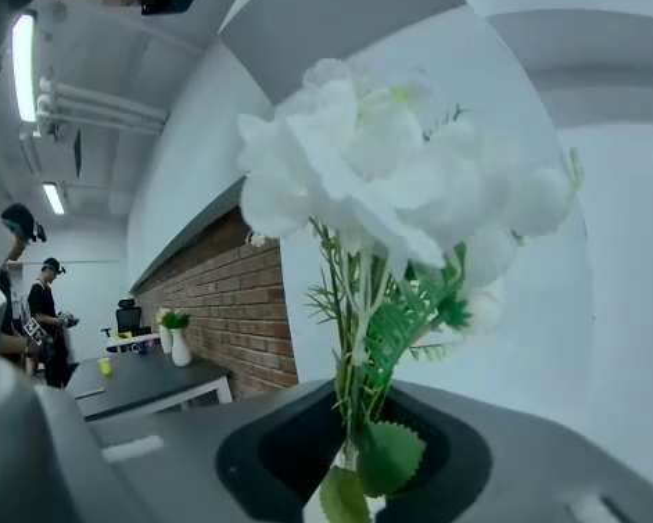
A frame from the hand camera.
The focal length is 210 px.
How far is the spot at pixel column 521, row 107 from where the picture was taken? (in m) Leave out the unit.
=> 0.127
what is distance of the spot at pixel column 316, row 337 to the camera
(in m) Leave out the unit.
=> 0.301
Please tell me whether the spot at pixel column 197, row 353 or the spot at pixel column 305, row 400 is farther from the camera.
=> spot at pixel column 197, row 353
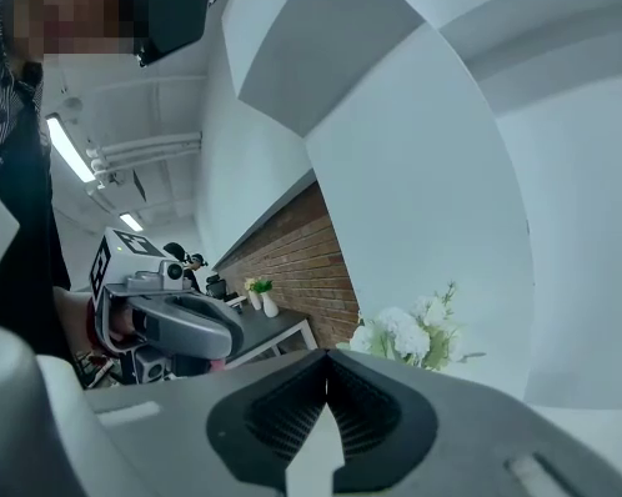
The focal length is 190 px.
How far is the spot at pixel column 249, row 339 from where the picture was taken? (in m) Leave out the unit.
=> 1.083
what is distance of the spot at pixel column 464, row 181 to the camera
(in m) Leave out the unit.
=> 0.204
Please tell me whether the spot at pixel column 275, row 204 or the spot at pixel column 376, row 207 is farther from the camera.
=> spot at pixel column 275, row 204
